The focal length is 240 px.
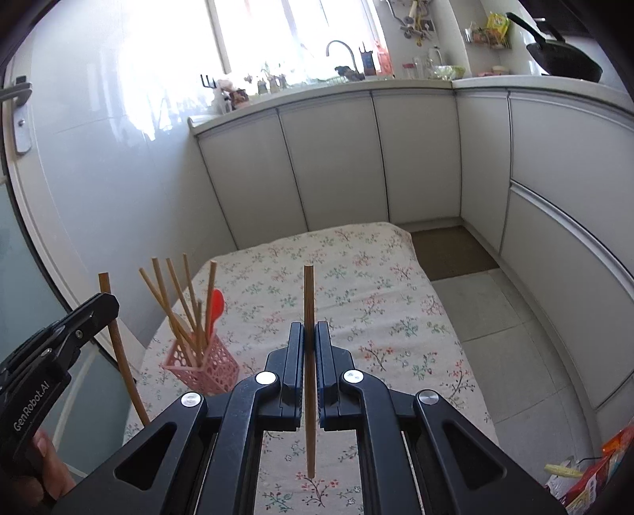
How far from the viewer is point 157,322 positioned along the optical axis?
2.092 ft

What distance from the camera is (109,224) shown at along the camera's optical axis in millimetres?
489

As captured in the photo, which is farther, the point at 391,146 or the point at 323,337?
the point at 391,146

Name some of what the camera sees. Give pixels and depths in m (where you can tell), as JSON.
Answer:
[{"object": "floral cloth", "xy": [357, 285], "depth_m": 0.507}, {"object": "pink lattice utensil holder", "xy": [204, 367], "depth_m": 0.286}, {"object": "red spoon", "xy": [216, 307], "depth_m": 0.326}, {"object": "glass door", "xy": [24, 317]}]

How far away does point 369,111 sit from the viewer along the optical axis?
33.61 inches

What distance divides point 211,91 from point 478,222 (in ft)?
5.273

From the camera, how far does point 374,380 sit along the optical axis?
77 mm

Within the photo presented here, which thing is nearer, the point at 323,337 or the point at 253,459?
the point at 253,459

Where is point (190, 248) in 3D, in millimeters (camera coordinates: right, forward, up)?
(-469, 876, 74)

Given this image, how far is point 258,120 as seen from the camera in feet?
2.947

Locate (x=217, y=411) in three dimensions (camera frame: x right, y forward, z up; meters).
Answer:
(-0.029, 0.064, -0.046)

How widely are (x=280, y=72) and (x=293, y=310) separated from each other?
1549mm

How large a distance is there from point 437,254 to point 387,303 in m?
0.750

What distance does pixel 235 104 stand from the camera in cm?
122.8

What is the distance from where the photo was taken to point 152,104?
621 millimetres

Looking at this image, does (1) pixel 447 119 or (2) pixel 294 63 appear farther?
(2) pixel 294 63

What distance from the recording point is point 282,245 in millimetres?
710

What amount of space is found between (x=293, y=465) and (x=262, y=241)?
1.115 meters
